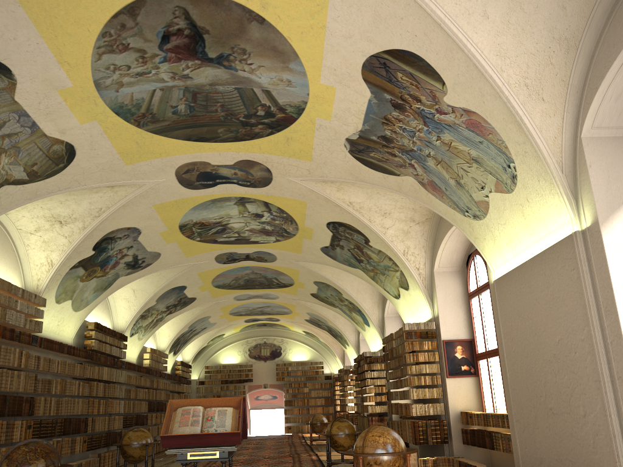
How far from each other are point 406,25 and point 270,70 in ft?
9.10

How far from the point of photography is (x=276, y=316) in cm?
3493

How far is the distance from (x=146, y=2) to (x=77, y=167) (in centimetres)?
493

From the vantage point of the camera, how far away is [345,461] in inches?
600

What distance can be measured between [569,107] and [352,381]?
23.9 metres

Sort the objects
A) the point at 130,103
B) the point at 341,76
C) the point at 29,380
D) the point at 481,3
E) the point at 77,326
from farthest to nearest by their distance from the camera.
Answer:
the point at 77,326 > the point at 29,380 > the point at 130,103 > the point at 341,76 > the point at 481,3

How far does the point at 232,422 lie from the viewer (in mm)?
8696

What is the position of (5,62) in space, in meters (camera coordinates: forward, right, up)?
(8.21, -4.65, 2.76)

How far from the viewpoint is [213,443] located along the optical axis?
8581 mm

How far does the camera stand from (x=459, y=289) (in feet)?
49.3

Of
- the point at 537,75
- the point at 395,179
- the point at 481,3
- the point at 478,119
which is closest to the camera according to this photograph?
the point at 481,3

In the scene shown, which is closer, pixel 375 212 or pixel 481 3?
pixel 481 3

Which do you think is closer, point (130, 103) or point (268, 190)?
point (130, 103)

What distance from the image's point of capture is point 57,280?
1501cm

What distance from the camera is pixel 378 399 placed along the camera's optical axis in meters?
21.7

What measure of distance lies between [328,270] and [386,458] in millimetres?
13011

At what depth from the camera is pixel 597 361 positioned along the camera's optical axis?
7.19m

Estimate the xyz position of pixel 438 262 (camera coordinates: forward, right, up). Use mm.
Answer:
(15004, 3528, -521)

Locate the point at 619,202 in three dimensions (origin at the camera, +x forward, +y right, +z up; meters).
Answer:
(7.34, 4.20, 0.57)

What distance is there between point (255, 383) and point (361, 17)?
34186mm

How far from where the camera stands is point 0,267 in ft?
44.0

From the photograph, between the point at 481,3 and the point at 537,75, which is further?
the point at 537,75

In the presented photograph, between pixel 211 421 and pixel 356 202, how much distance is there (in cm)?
733
